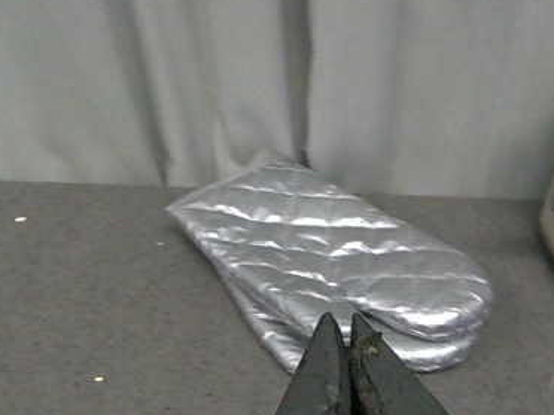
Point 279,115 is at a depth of 59 centimeters.
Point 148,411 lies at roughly 40 centimeters from the camera.
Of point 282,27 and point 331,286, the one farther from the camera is point 282,27.
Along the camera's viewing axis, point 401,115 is 59 centimeters out.
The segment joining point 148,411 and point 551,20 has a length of 46 centimeters.
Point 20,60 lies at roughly 57 centimeters from the camera.
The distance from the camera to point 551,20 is 52 centimeters.
